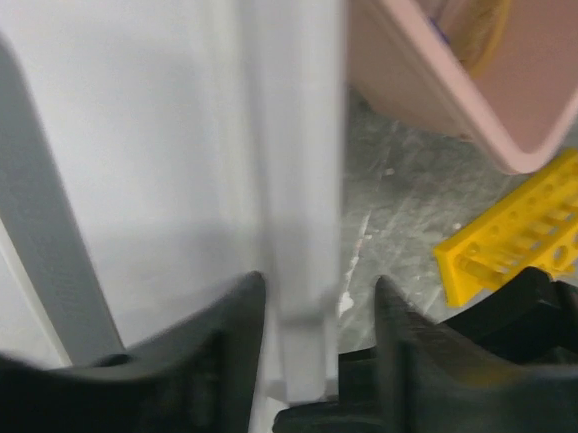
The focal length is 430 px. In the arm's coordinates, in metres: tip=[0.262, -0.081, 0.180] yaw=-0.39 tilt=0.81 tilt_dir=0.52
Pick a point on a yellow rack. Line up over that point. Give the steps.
Yellow rack: at (514, 243)
Where the gripper would land: (187, 190)
Error right in the picture ≈ 0.344 m
Error up in the picture ≈ -0.090 m
Picture right, in the arm's axes = (cos(yaw), sin(yaw)) = (cos(-0.39), sin(-0.39)) = (0.925, -0.380)
Picture up, in the arm's axes = (-sin(yaw), cos(yaw)) = (0.380, 0.925)
Move = error right · picture right + error up · picture up = 0.344 · (0.925, -0.380) + (-0.090) · (0.380, 0.925) = (0.284, -0.214) m
Target = tip + move = (0.262, -0.081) + (0.284, -0.214) = (0.546, -0.295) m
Length of the move = √(0.284² + (-0.214)²) = 0.356 m
Already lined up (within 0.02 m)? 0.356 ≥ 0.02, so no
